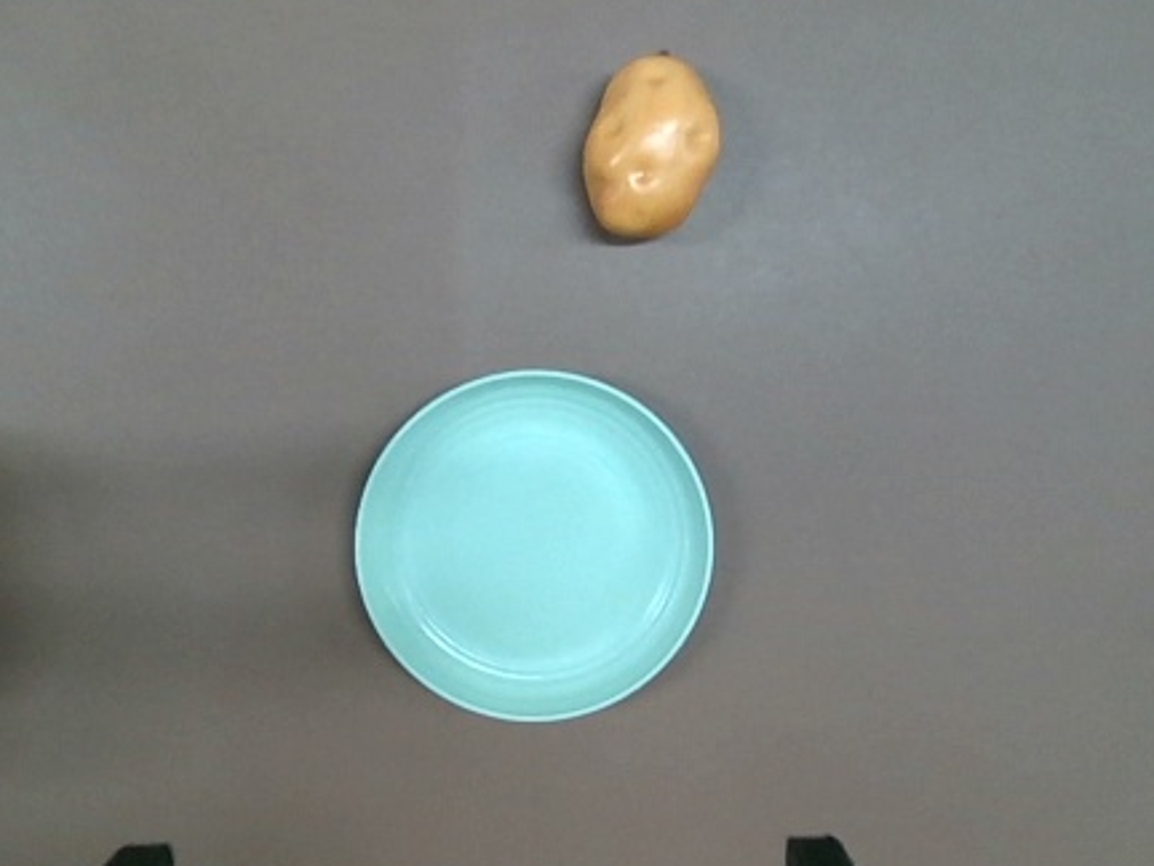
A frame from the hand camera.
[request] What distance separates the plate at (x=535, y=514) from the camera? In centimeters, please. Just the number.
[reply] 58.3
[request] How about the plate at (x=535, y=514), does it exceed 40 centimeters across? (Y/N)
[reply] N.
